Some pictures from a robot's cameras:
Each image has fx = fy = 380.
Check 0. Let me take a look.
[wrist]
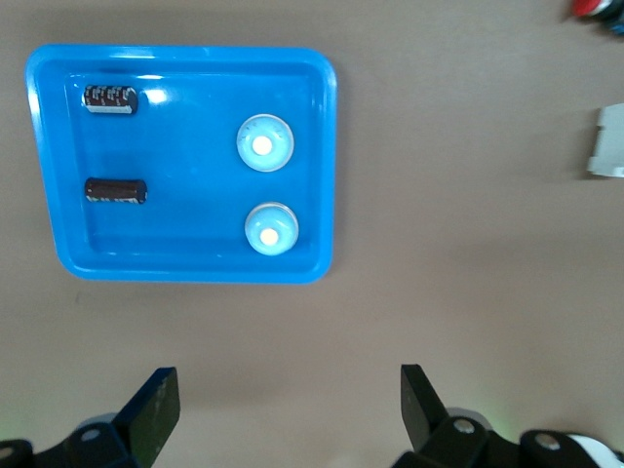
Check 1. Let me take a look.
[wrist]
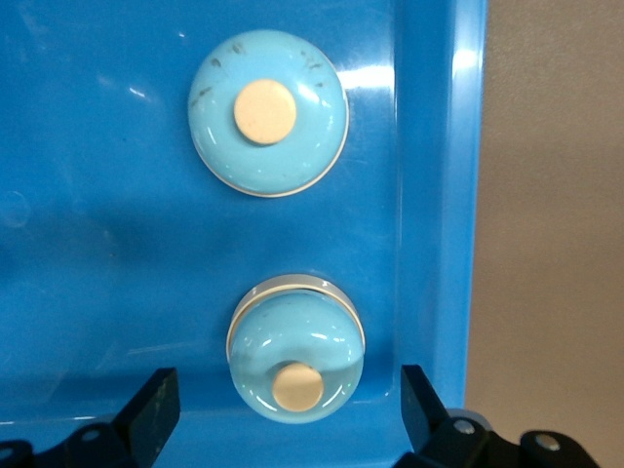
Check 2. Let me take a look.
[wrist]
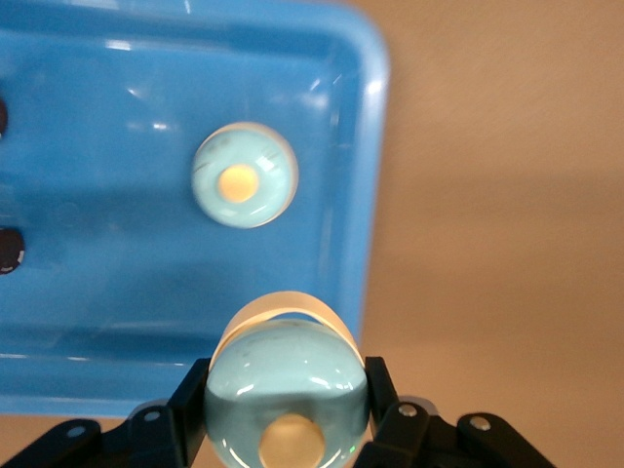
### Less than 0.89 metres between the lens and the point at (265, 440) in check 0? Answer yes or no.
yes

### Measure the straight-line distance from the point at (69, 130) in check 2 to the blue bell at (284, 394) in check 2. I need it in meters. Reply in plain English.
Measured in 3D, the distance from the point at (69, 130) in check 2 to the blue bell at (284, 394) in check 2 is 0.219 metres.

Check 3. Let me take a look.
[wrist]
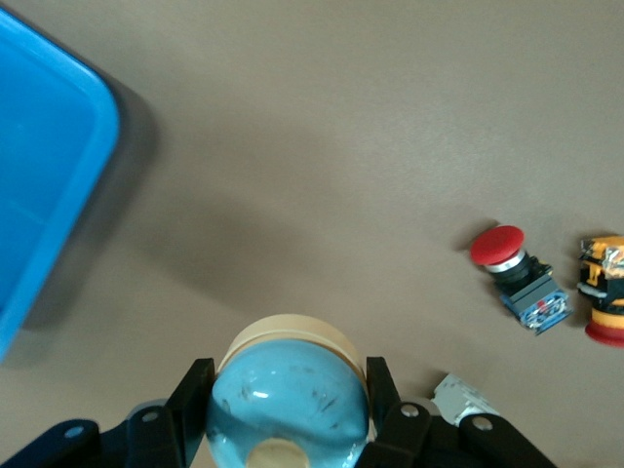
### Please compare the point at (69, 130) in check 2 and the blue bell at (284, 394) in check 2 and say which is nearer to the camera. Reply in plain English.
When the point at (69, 130) in check 2 and the blue bell at (284, 394) in check 2 are compared by distance to the camera, the closer is the blue bell at (284, 394) in check 2.

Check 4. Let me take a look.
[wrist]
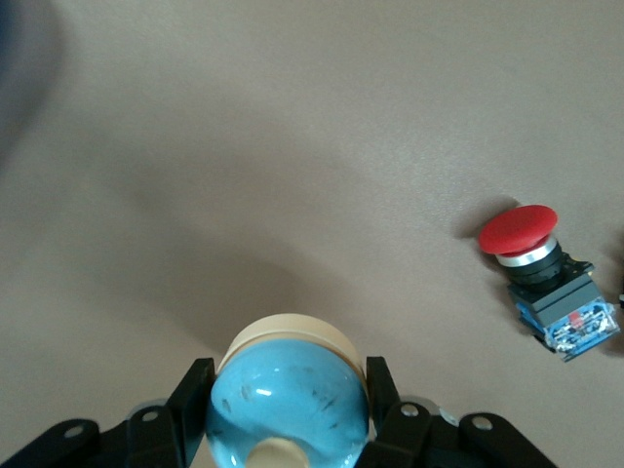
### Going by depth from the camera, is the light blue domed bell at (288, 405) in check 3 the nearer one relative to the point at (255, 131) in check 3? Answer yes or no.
yes

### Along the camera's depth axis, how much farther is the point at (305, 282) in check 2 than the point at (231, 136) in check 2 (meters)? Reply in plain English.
Behind the point at (231, 136) in check 2, at a greater camera distance, sits the point at (305, 282) in check 2, by 0.057 metres.

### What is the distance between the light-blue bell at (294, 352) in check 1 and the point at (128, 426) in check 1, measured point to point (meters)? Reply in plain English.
The estimated distance from the point at (128, 426) in check 1 to the light-blue bell at (294, 352) in check 1 is 0.061 metres.

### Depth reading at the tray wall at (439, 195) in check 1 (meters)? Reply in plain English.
From where the picture was taken, the tray wall at (439, 195) in check 1 is about 0.147 metres away.

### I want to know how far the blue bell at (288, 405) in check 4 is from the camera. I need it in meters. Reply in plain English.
The blue bell at (288, 405) in check 4 sits 0.118 metres from the camera.

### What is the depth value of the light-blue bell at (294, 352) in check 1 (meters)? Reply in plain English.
The z-distance from the camera to the light-blue bell at (294, 352) in check 1 is 0.149 metres.

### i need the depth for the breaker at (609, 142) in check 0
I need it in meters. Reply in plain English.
The breaker at (609, 142) in check 0 is at a depth of 0.417 metres.

